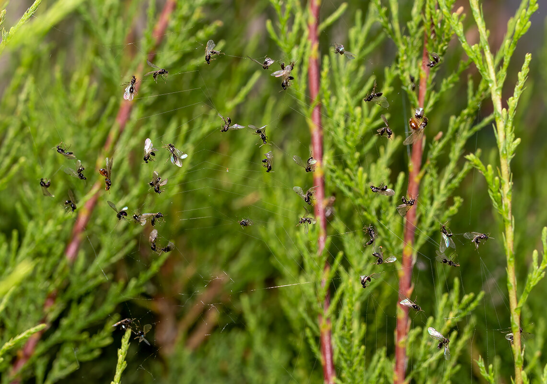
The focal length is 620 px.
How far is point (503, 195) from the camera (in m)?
0.130
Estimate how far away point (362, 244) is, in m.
0.163
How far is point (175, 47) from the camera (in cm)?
17.8
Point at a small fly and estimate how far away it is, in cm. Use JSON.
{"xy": [107, 173], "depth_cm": 15.2}
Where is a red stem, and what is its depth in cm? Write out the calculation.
Position in the image: (410, 232)
Opposite edges: (396, 382), (426, 31)
Size in the image = √((426 − 396)² + (382 − 31)²) = 352 px
Actual size ≈ 8.5 cm
Depth = focal length × actual size / size in the image = 620 × 8.5 / 352 = 15.0 cm
